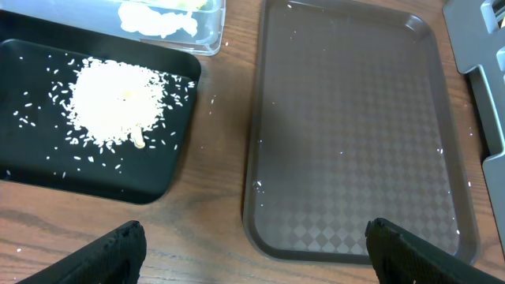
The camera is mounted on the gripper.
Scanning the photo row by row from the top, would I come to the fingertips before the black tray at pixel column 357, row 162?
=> No.
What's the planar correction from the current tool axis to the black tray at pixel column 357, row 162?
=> Right by 13.7 centimeters and down by 10.2 centimeters.
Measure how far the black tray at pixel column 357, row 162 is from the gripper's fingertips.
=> 28.3 centimeters.
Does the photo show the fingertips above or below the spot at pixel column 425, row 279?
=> Above.
